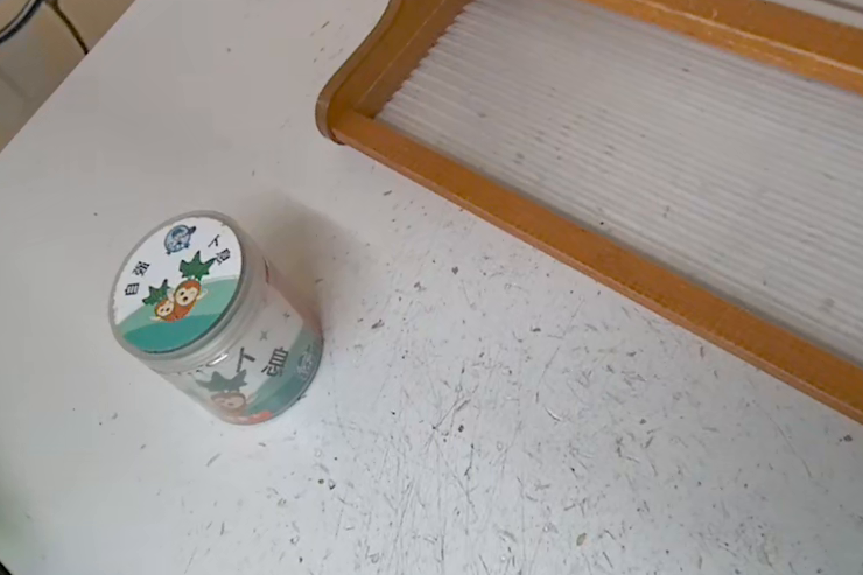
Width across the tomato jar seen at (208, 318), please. 73 mm
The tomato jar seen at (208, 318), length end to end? 117 mm
